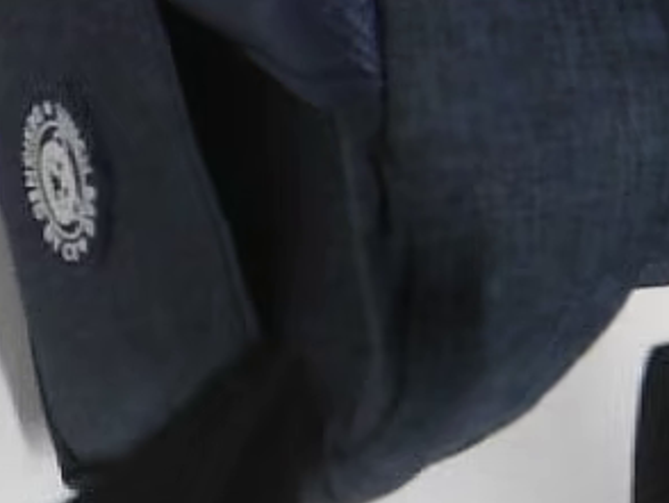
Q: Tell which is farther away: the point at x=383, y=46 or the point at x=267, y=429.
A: It's the point at x=383, y=46.
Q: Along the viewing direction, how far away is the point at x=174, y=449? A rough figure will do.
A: Looks like 10 centimetres.
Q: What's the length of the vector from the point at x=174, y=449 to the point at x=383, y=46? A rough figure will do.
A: Around 6 centimetres.
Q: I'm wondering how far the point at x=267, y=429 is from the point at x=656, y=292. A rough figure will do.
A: Roughly 33 centimetres.
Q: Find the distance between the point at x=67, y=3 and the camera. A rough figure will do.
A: The point at x=67, y=3 sits about 22 centimetres away.
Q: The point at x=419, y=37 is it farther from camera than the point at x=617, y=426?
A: no
